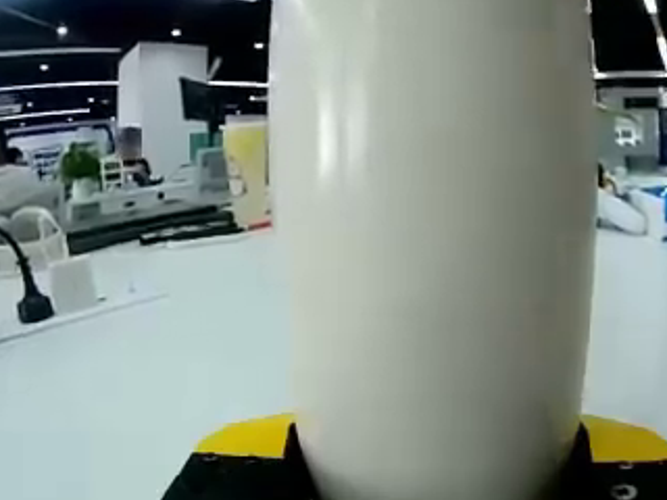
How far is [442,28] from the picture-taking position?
53 millimetres

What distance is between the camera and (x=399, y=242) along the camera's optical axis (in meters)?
0.061

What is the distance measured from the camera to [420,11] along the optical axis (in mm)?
54

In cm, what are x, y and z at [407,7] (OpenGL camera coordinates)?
(0.9, 3.4, -5.4)

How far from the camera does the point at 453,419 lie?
6.5 cm

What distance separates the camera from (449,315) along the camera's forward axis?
2.43 inches

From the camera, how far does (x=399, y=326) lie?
0.210ft

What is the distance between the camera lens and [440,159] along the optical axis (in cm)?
5.7

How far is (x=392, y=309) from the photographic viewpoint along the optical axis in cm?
6.4

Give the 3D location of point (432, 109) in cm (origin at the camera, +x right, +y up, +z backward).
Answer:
(1.3, 1.9, -5.6)

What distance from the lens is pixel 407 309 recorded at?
63mm
